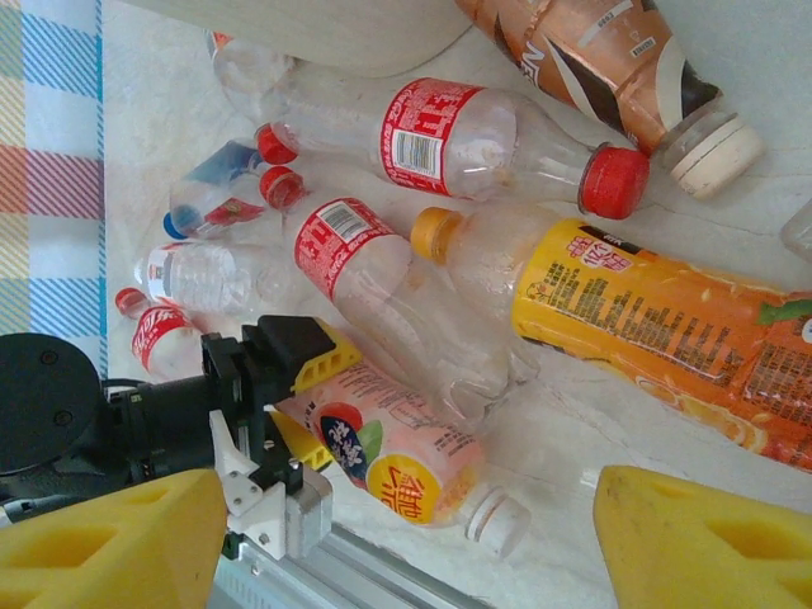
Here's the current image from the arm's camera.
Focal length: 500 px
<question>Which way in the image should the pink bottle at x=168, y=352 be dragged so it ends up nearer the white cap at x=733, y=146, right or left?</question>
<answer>Right.</answer>
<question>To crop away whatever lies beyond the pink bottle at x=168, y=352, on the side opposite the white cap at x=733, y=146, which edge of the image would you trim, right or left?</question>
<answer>Left.</answer>
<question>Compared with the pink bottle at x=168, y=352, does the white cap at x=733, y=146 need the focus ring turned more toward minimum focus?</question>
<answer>Yes.</answer>
